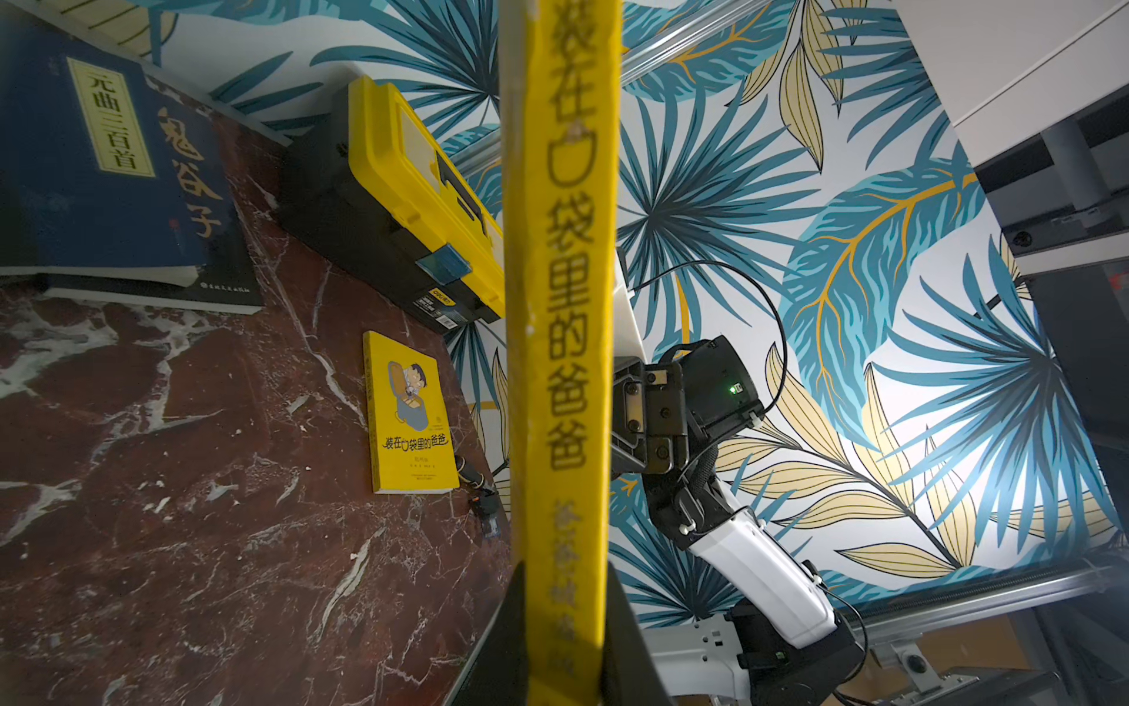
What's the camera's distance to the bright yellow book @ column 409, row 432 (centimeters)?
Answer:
Somewhere near 55.7 cm.
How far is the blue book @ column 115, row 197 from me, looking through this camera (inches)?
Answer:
Approximately 11.9 in.
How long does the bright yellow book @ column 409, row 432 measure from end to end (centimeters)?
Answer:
It measures roughly 21.2 cm.
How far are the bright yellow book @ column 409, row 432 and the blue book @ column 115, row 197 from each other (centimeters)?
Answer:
Around 35.8 cm.
